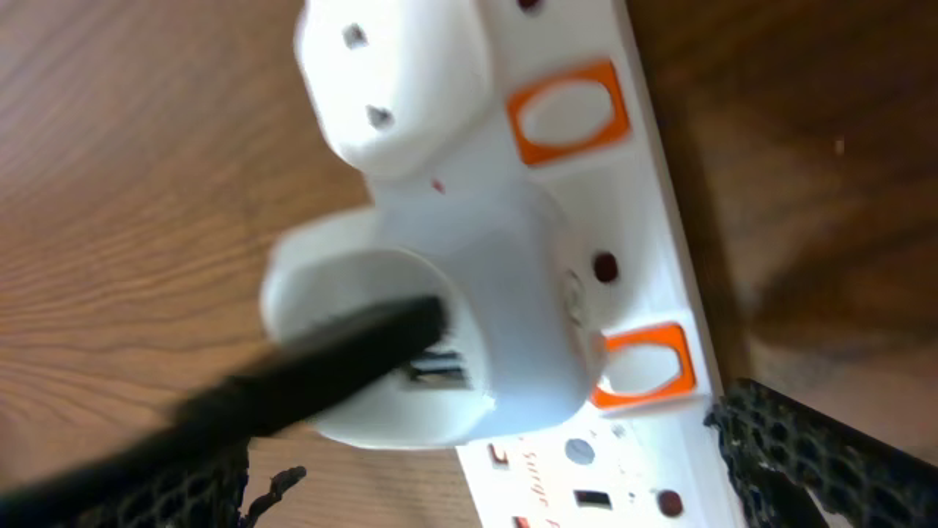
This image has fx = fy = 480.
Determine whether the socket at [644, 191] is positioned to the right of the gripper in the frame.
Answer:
yes
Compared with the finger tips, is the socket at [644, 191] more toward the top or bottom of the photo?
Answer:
The socket at [644, 191] is closer to the top edge than the finger tips.
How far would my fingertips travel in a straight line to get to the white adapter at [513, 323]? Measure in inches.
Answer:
Around 1.3 in, I'd say.
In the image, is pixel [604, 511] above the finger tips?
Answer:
No.
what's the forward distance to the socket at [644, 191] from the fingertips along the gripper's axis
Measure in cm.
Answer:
2.1 cm more.
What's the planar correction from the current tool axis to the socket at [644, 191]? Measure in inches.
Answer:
Move 1.4 in right and 1.7 in up.
